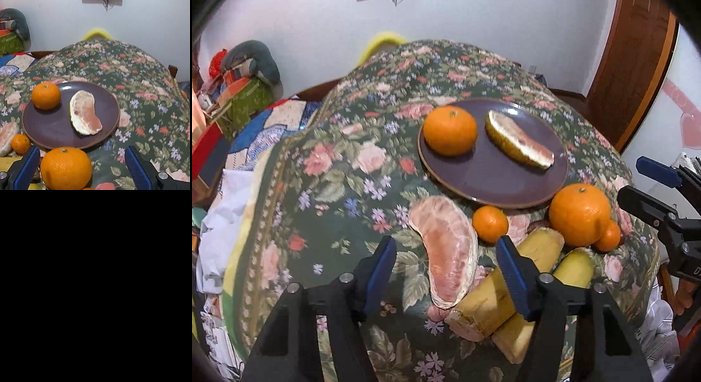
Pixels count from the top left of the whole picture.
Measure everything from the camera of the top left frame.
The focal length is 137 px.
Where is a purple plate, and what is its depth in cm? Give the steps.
Pixel: (52, 130)
Opposite edges: (22, 115), (119, 114)
Apparent span = √((119 − 22)² + (115 − 114)²) = 97 px
True span ≈ 19.1 cm
Distance from the camera = focal length × true span / apparent span = 137 × 19.1 / 97 = 27.0 cm
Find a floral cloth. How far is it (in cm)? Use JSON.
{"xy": [141, 104], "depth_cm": 29.3}
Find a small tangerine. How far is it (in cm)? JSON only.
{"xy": [20, 143], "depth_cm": 20.3}
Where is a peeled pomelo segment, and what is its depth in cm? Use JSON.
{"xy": [2, 140], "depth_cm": 20.7}
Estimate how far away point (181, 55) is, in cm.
112.5
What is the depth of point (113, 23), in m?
1.170
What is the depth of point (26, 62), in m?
0.935
